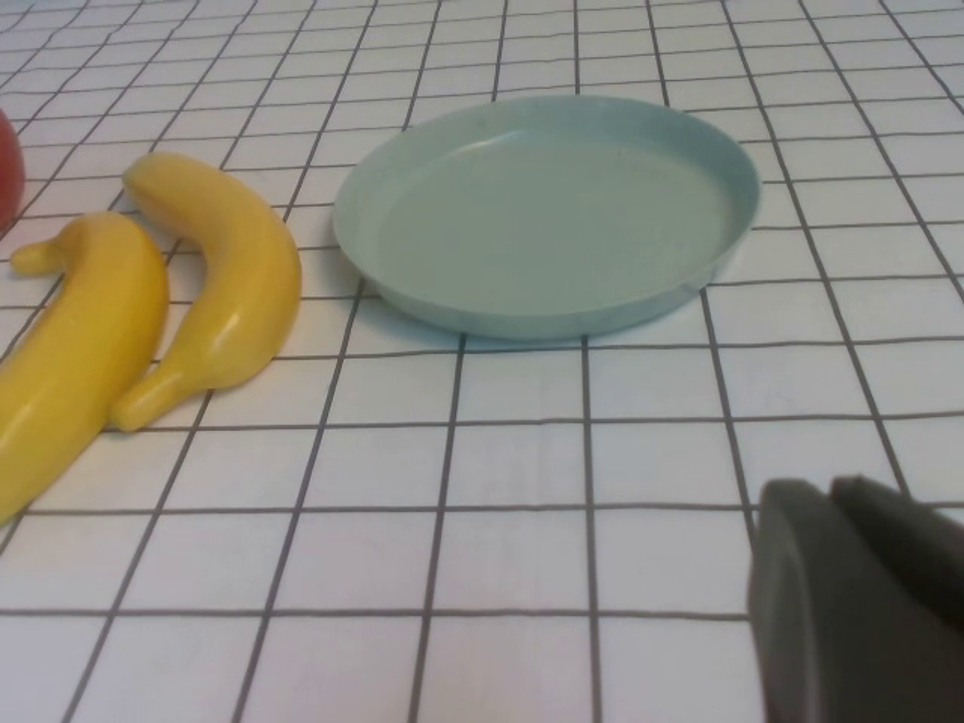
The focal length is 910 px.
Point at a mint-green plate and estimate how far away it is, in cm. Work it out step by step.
Position in the image: (552, 210)
Edges: (335, 231), (757, 205)
Apparent size = √((757 − 335)² + (231 − 205)²) = 423 px
Real size ≈ 19.9 cm
Distance from the camera = focal length × real size / apparent size = 910 × 19.9 / 423 = 42.8 cm
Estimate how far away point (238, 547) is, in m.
0.318
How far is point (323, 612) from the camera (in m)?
0.292
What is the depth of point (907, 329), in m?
0.373
